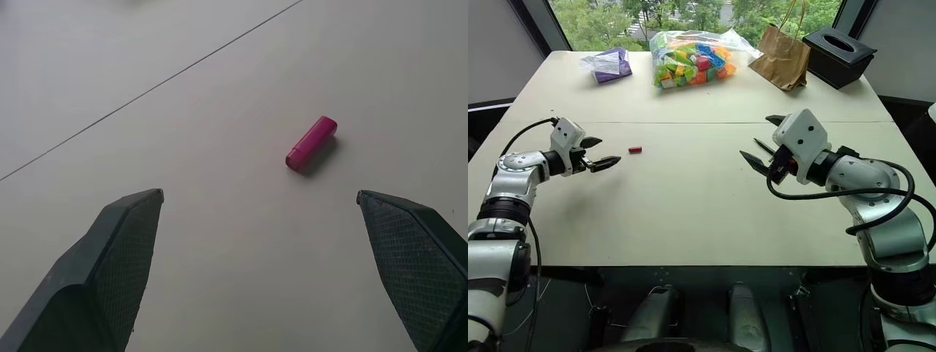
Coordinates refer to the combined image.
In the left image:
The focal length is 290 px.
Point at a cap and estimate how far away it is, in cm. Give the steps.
Position in the image: (311, 144)
Edges: (289, 167), (333, 119)
Size in the image = √((333 - 289)² + (167 - 119)²) = 65 px
True size ≈ 3.5 cm
Distance from the camera = focal length · true size / size in the image = 290 · 3.5 / 65 = 15.6 cm
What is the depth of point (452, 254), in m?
0.060
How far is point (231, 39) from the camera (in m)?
0.200
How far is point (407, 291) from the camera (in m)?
0.073
